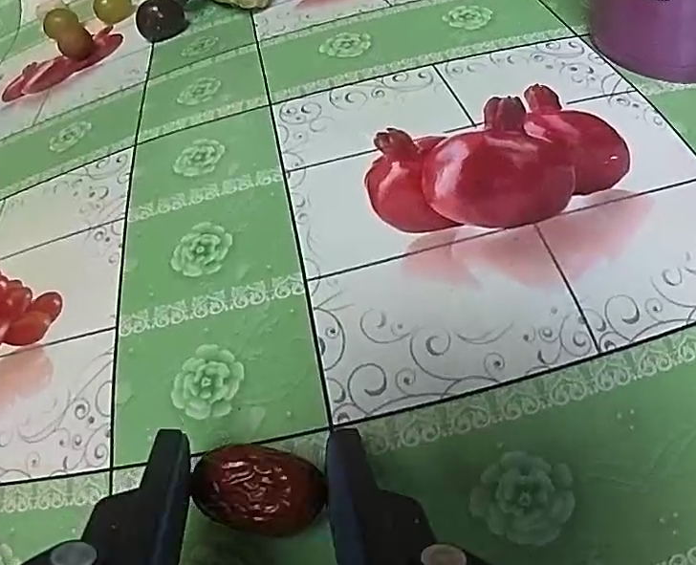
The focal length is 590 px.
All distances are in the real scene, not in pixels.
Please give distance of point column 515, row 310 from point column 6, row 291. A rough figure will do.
Around 17 cm, point to point.
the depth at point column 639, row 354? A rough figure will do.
It's about 13 cm away.
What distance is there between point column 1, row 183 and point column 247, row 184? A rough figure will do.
Approximately 14 cm.
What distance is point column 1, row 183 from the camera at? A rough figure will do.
Estimated at 24 cm.
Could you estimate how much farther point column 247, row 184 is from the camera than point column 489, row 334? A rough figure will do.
5 cm farther.
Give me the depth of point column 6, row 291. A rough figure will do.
I'd say 19 cm.
